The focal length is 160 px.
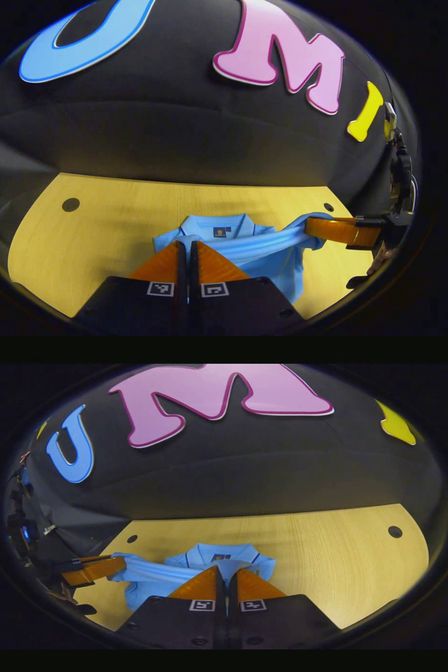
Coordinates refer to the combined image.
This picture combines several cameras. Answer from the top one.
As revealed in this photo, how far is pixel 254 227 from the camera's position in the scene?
0.33 meters

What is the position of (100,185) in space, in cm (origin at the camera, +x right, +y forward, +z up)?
(-31.7, 30.3, -4.8)

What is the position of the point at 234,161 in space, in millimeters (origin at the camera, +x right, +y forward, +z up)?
(25, 343, 16)

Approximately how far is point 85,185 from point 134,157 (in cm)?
19.0

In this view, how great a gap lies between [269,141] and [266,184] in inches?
7.11

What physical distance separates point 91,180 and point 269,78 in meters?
0.49

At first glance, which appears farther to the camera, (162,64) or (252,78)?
(252,78)

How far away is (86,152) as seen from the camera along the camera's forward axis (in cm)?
22.4

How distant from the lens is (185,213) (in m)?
0.32

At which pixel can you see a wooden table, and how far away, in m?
(99, 227), 0.208 m

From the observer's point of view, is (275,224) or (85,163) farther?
(275,224)

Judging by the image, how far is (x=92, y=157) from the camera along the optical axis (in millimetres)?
242

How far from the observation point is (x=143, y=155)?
27.6 centimetres

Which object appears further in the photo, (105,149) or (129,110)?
(105,149)

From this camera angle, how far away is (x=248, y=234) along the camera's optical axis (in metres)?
0.31

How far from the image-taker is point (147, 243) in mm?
229

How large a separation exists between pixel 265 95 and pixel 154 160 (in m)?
0.26

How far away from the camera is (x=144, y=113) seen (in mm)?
206
